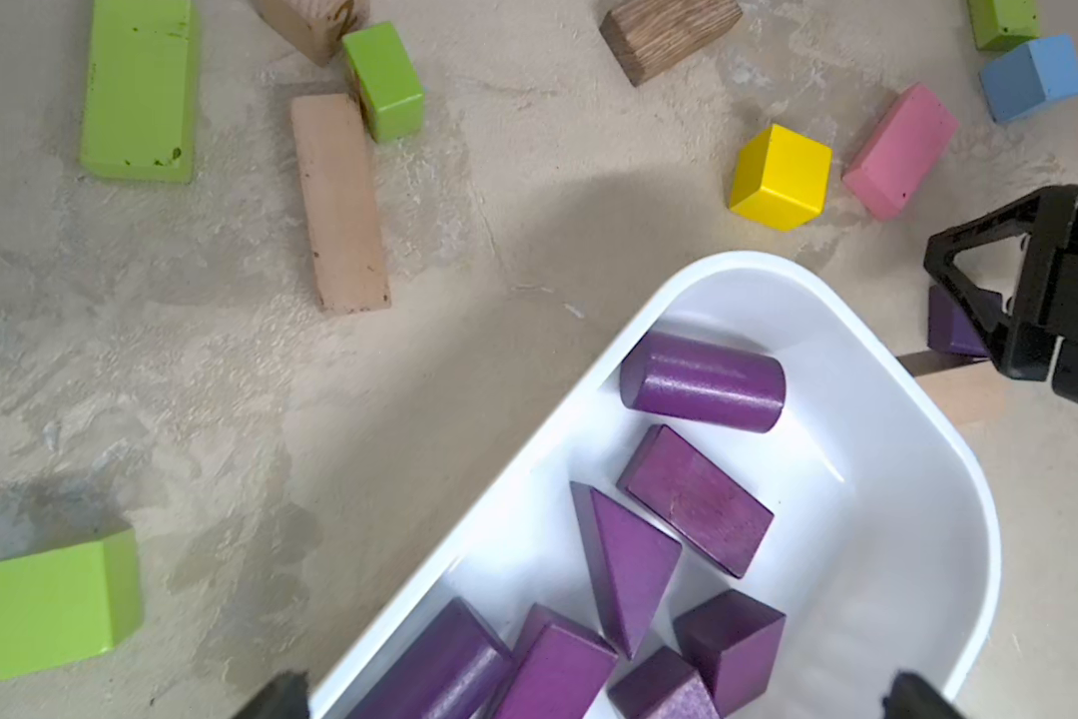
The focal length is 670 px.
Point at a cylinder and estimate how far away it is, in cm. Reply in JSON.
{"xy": [689, 379], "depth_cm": 24.9}
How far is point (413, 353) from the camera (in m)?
0.251
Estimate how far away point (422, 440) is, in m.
0.248
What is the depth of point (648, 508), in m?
0.261
